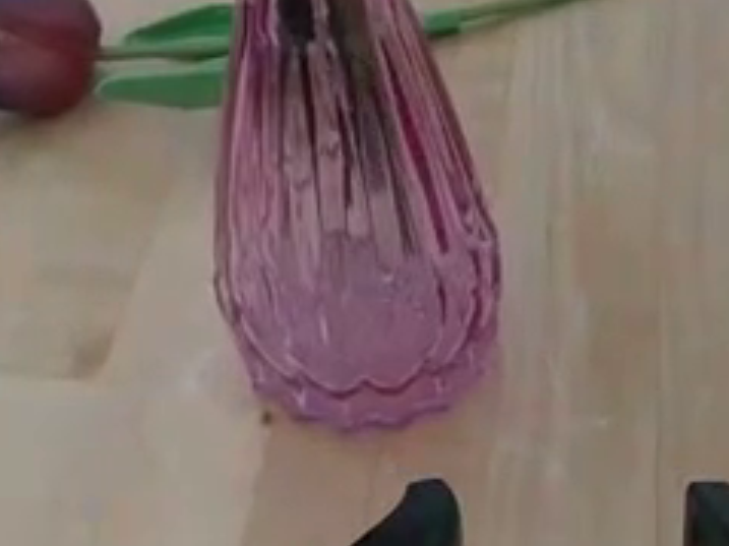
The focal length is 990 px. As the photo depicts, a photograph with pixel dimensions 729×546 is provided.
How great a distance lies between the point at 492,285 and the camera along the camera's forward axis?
9.21 inches

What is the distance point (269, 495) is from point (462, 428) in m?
0.048

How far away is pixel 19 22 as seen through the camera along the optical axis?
311 mm

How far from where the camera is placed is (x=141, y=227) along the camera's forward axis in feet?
0.942

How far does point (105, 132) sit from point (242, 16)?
135mm

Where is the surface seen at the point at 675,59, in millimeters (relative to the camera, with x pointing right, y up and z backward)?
(100, 68, -314)

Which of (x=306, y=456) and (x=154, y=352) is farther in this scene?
(x=154, y=352)

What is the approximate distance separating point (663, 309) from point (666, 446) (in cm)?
4.1

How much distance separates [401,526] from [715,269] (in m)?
0.193

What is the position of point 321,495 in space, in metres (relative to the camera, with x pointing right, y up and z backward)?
(-0.010, -0.052, -0.229)

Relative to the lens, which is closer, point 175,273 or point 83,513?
point 83,513

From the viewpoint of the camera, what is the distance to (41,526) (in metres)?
0.231

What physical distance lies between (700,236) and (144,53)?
0.183 meters

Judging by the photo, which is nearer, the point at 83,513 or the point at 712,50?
the point at 83,513

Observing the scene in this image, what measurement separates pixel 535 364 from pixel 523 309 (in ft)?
0.057

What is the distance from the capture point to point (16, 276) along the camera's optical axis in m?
0.280

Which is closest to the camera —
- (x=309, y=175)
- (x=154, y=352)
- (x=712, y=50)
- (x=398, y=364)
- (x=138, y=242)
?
(x=309, y=175)

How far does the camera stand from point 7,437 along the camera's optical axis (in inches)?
9.75

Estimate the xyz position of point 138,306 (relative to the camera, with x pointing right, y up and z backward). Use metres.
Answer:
(-0.059, -0.010, -0.270)

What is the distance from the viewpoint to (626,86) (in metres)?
0.308

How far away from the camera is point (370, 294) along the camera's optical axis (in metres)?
0.214

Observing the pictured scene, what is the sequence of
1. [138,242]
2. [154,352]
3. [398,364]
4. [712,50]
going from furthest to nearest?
1. [712,50]
2. [138,242]
3. [154,352]
4. [398,364]

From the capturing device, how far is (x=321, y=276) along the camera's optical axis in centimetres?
21.1
